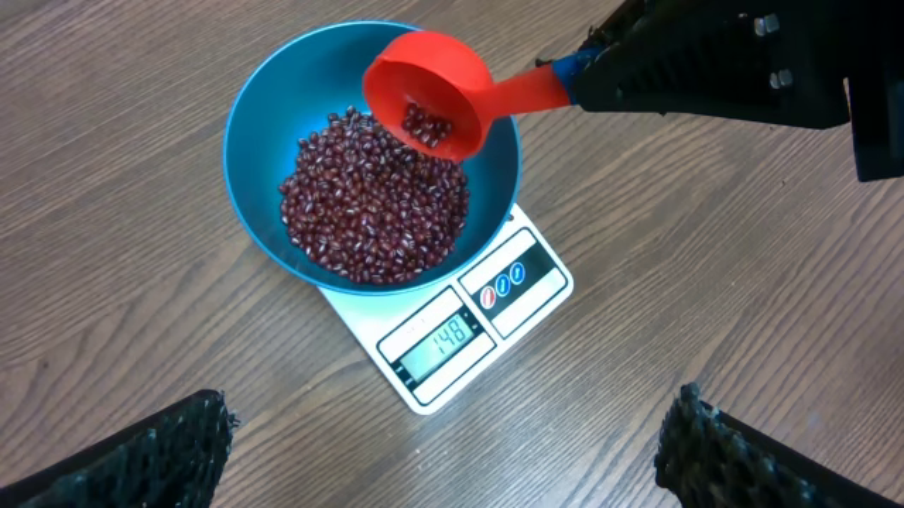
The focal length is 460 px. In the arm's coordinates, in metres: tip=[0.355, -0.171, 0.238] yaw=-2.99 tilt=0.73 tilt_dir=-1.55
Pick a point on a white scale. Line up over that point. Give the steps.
White scale: pixel (438, 330)
Where the gripper would land: (413, 390)
Gap right in the image ≈ 0.016 m
Gap up in the image ≈ 0.040 m
Image right, in the arm's axes = (cos(yaw), sin(yaw)) = (cos(-2.99), sin(-2.99)) = (-0.989, -0.151)
Image up, in the arm's axes = (-sin(yaw), cos(yaw)) = (0.151, -0.989)
Move = gap right × image right + gap up × image up = 0.016 × (-0.989, -0.151) + 0.040 × (0.151, -0.989) = (-0.010, -0.042) m
New position = tip + move = (0.355, -0.171) + (-0.010, -0.042) = (0.345, -0.213) m
Length of the move = √((-0.010)² + (-0.042)²) = 0.043 m
Lined up already (within 0.02 m)? 0.043 ≥ 0.02, so no
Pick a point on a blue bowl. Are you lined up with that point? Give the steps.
Blue bowl: pixel (302, 85)
Where the gripper would land: (413, 390)
Gap right in the image ≈ -0.078 m
Gap up in the image ≈ 0.189 m
Image right, in the arm's axes = (cos(yaw), sin(yaw)) = (cos(-2.99), sin(-2.99)) = (-0.989, -0.151)
Image up, in the arm's axes = (-sin(yaw), cos(yaw)) = (0.151, -0.989)
Move = gap right × image right + gap up × image up = -0.078 × (-0.989, -0.151) + 0.189 × (0.151, -0.989) = (0.106, -0.175) m
New position = tip + move = (0.355, -0.171) + (0.106, -0.175) = (0.461, -0.346) m
Length of the move = √(0.106² + (-0.175)²) = 0.205 m
Lined up (within 0.02 m)? 0.205 ≥ 0.02, so no
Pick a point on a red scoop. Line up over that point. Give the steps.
Red scoop: pixel (428, 71)
Where the gripper would land: (413, 390)
Gap right in the image ≈ -0.002 m
Gap up in the image ≈ 0.139 m
Image right, in the arm's axes = (cos(yaw), sin(yaw)) = (cos(-2.99), sin(-2.99)) = (-0.989, -0.151)
Image up, in the arm's axes = (-sin(yaw), cos(yaw)) = (0.151, -0.989)
Move = gap right × image right + gap up × image up = -0.002 × (-0.989, -0.151) + 0.139 × (0.151, -0.989) = (0.023, -0.137) m
New position = tip + move = (0.355, -0.171) + (0.023, -0.137) = (0.378, -0.308) m
Length of the move = √(0.023² + (-0.137)²) = 0.139 m
Lined up already (within 0.02 m)? 0.139 ≥ 0.02, so no
